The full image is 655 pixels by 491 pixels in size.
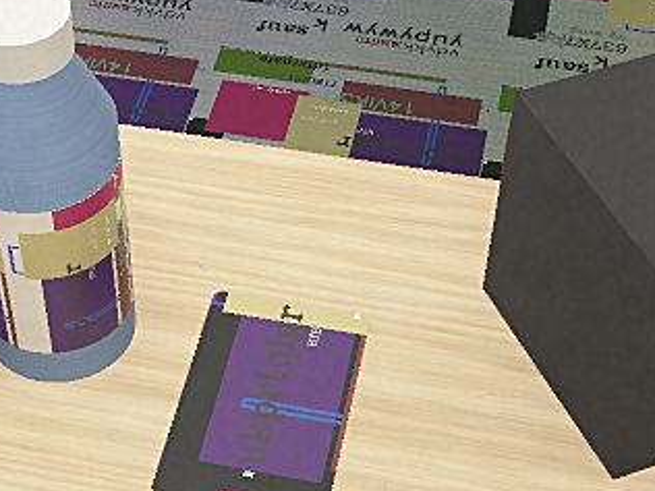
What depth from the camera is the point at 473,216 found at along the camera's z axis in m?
0.541

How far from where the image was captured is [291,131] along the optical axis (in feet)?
6.116

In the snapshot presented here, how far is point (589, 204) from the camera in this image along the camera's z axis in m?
0.430

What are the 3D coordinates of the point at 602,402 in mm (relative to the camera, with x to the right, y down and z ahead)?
(82, 47, 455)

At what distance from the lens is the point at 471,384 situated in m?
0.487

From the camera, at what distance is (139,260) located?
1.709 ft

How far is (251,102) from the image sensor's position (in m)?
1.900

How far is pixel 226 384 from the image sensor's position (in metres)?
0.483

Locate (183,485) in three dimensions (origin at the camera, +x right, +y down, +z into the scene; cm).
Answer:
(-4.4, 7.3, 45.4)

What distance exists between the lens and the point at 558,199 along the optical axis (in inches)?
17.60

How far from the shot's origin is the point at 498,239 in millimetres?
493
